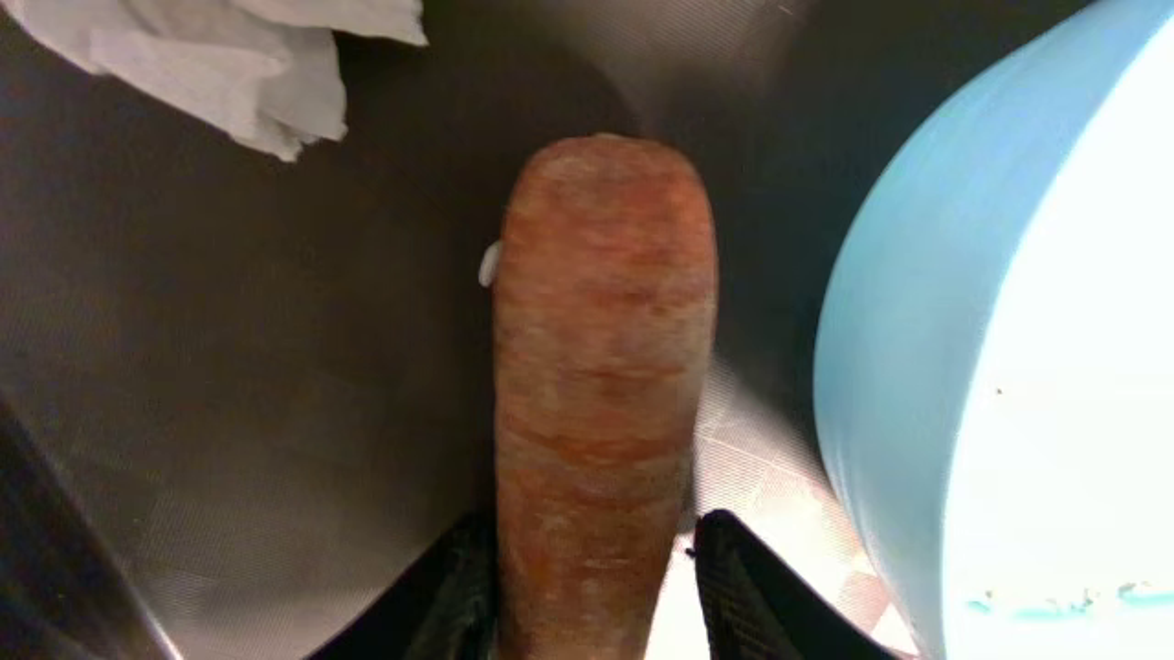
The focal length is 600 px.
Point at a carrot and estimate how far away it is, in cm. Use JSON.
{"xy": [606, 286], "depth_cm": 6.5}
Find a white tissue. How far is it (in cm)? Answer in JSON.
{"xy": [233, 57], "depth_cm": 5.9}
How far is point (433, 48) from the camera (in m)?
0.078
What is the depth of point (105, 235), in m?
0.076
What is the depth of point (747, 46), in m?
0.085
